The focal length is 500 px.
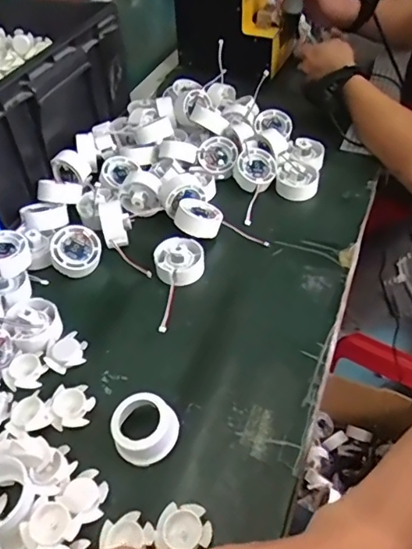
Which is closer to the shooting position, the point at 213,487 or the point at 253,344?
the point at 213,487

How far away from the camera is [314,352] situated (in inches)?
19.15

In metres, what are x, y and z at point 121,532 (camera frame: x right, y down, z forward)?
(-0.062, 0.189, 0.376)

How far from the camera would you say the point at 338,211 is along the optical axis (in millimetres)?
640

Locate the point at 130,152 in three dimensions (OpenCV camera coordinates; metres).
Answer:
(-0.101, -0.163, 0.672)

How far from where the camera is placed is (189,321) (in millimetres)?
520

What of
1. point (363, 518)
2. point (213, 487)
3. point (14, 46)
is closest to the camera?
point (363, 518)

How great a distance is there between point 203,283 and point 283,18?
518 millimetres

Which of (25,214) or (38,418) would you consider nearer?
(38,418)

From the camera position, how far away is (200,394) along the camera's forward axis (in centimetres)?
46.0

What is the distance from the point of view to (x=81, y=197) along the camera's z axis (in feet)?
2.101

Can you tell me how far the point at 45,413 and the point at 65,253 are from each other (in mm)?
186

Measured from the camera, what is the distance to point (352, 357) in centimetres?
119.3

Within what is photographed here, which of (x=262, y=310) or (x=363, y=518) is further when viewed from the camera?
(x=262, y=310)

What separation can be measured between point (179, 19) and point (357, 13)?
29.8 cm

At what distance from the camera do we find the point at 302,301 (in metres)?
0.530

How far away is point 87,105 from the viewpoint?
0.695 m

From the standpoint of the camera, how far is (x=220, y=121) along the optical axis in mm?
684

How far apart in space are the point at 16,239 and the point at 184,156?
24.1cm

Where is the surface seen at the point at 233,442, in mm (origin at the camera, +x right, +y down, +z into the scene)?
(23, 141, 429)

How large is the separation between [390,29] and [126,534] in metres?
1.161

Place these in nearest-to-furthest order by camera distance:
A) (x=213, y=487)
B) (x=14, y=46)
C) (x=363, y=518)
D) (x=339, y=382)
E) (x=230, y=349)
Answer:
(x=363, y=518) < (x=213, y=487) < (x=230, y=349) < (x=14, y=46) < (x=339, y=382)

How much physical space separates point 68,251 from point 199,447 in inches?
10.40
